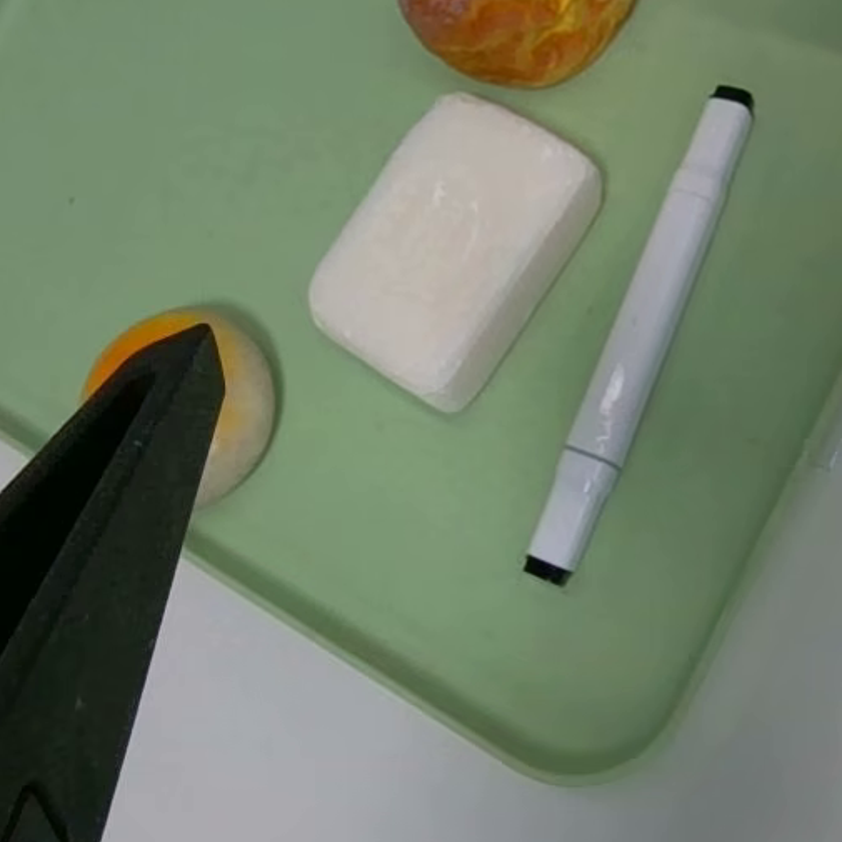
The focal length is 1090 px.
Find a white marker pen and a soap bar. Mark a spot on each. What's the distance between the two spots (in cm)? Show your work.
White marker pen: at (657, 292), depth ≈ 30.7 cm
Soap bar: at (466, 229), depth ≈ 31.8 cm
Difference in the image plane ≈ 5.8 cm
Depth difference = 31.8 - 30.7 = 1.1 cm
Total distance = sqrt(difference in the image plane^2 + depth difference^2) = sqrt(5.8^2 + 1.1^2) = 5.9 cm
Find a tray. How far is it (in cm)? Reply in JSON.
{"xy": [184, 84], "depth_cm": 40.4}
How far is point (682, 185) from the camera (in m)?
0.313
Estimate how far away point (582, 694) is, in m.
0.300
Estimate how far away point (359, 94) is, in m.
0.376
